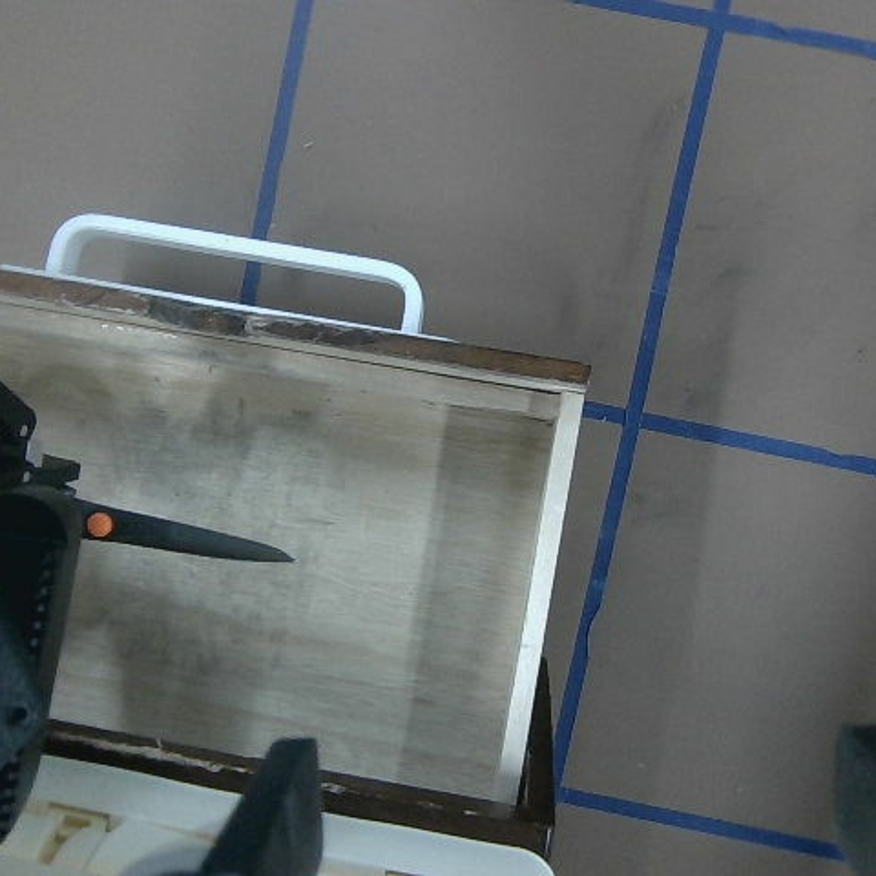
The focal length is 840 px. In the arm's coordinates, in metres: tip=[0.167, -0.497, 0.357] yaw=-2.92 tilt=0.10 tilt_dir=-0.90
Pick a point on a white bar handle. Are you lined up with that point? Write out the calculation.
White bar handle: pixel (77, 232)
Going straight down, the gripper lands at: (560, 572)
Error right in the picture ≈ -0.214 m
Error up in the picture ≈ 0.155 m
Picture right, in the arm's axes = (cos(yaw), sin(yaw)) = (cos(-2.92), sin(-2.92)) = (-0.976, -0.220)
Picture up, in the arm's axes = (-sin(yaw), cos(yaw)) = (0.220, -0.976)
Move = error right · picture right + error up · picture up = -0.214 · (-0.976, -0.220) + 0.155 · (0.220, -0.976) = (0.243, -0.104) m
Target = tip + move = (0.167, -0.497) + (0.243, -0.104) = (0.410, -0.601) m
Distance to move = √(0.243² + (-0.104)²) = 0.264 m
Lined up (within 0.02 m)? 0.264 ≥ 0.02, so no
